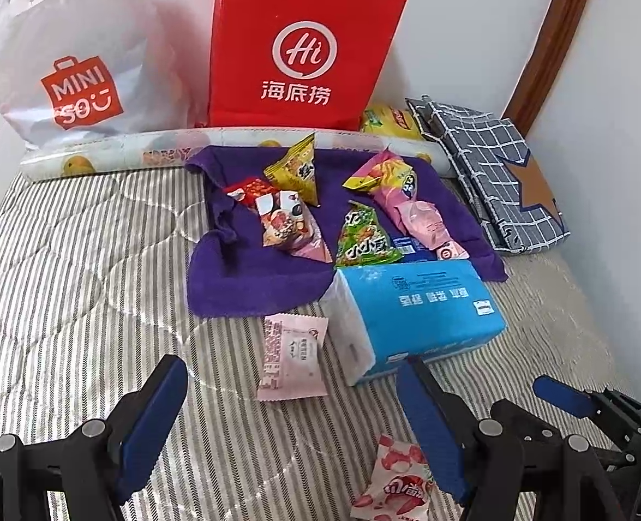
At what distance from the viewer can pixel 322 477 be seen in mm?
212

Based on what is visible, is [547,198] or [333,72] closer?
[333,72]

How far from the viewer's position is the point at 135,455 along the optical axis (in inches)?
2.47

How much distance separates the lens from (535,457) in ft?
0.210

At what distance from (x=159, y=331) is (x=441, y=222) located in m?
0.324

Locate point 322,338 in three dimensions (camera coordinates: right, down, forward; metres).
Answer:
(0.002, 0.065, 0.276)

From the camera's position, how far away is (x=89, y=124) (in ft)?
1.028

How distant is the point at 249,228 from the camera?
350 millimetres

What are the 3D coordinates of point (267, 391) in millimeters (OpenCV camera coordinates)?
(-39, 100, 240)

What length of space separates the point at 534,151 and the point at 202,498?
895mm

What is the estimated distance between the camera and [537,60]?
556mm

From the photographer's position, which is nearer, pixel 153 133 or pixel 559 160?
pixel 153 133

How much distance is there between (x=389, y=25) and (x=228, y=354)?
0.435 meters

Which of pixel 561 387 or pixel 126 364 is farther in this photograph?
pixel 126 364

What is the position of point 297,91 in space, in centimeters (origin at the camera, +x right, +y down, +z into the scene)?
(-2.8, -23.2, 42.0)

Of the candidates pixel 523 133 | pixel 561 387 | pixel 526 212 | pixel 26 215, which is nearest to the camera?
pixel 561 387

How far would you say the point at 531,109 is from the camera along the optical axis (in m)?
0.638

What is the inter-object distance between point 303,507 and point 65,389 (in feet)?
0.673

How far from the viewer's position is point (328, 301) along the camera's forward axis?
295 mm

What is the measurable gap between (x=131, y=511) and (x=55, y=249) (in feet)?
0.875

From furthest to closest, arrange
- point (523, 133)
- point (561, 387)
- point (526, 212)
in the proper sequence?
point (523, 133) → point (526, 212) → point (561, 387)

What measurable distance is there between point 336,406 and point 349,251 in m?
0.150

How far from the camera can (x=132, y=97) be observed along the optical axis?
0.315m
